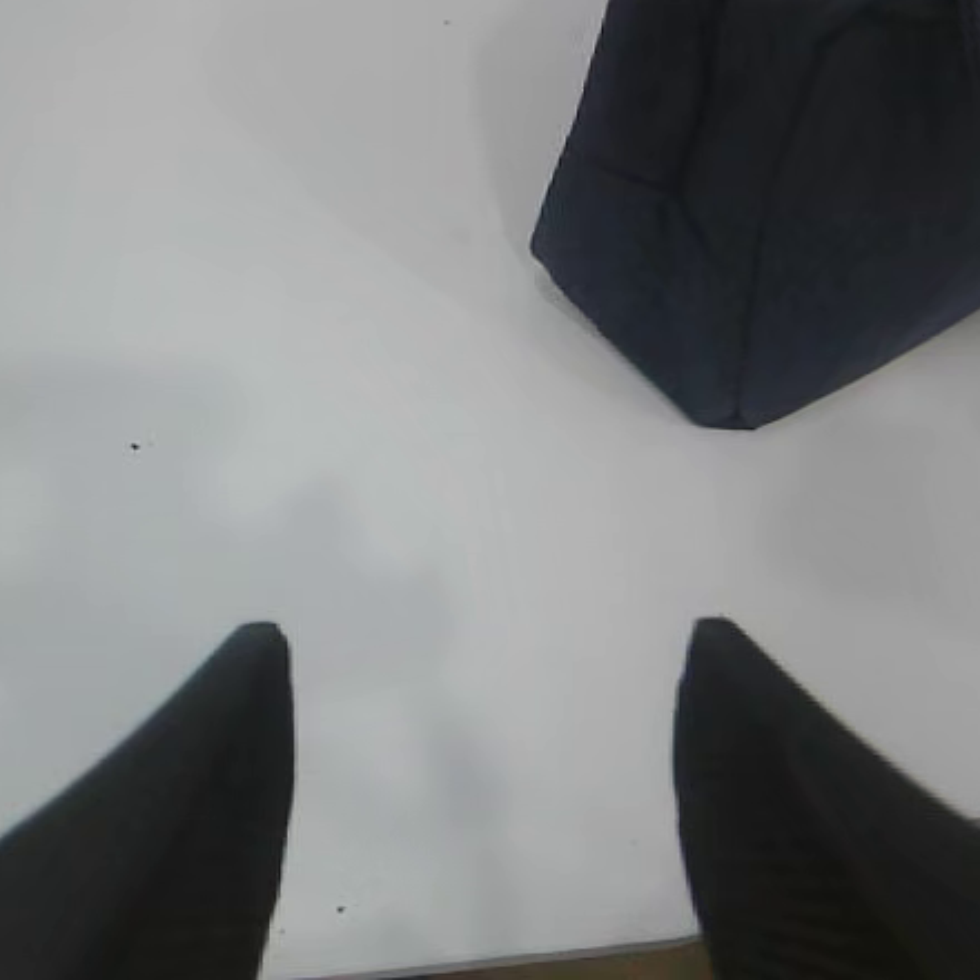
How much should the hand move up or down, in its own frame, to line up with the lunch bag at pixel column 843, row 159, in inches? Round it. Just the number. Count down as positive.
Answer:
-1
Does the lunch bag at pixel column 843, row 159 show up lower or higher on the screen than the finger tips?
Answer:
higher
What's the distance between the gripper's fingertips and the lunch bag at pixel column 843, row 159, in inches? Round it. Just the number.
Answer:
11
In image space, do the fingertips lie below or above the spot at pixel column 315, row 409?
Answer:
below
